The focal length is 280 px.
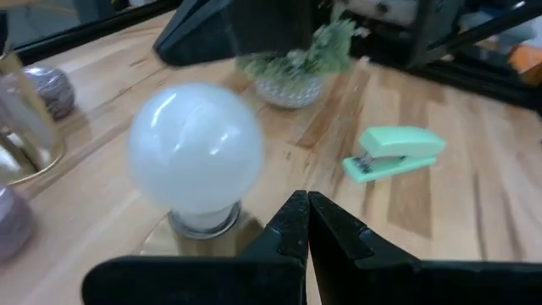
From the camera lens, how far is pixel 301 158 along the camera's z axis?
29.6 centimetres

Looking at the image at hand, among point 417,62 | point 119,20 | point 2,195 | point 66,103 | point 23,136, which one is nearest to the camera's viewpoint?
point 417,62

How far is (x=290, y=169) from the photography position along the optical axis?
0.28m

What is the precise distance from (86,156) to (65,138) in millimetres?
37

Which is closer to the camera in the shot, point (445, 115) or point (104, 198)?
point (104, 198)

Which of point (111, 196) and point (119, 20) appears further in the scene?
point (119, 20)

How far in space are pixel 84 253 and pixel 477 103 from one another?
0.56 metres

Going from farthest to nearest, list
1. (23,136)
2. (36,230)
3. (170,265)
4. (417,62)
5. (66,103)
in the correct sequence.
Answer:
1. (66,103)
2. (23,136)
3. (36,230)
4. (417,62)
5. (170,265)

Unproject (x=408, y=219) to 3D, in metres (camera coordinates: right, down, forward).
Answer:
(0.128, 0.061, 0.258)

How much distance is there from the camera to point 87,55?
1.273ft

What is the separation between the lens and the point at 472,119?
0.41 meters

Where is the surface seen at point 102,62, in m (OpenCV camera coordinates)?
(-0.240, -0.129, 0.380)

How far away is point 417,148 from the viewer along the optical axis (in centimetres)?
27.8

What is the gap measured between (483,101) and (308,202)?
511mm

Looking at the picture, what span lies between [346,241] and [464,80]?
534 millimetres

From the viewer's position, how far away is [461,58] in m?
0.51

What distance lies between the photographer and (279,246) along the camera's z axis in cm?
6.3

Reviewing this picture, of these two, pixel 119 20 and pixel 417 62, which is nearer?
pixel 417 62

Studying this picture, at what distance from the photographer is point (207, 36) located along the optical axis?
5.23 inches

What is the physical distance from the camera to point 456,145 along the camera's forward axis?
1.165 ft

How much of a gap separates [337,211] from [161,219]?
18.1cm

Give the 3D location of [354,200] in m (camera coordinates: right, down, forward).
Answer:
(0.078, 0.044, 0.265)
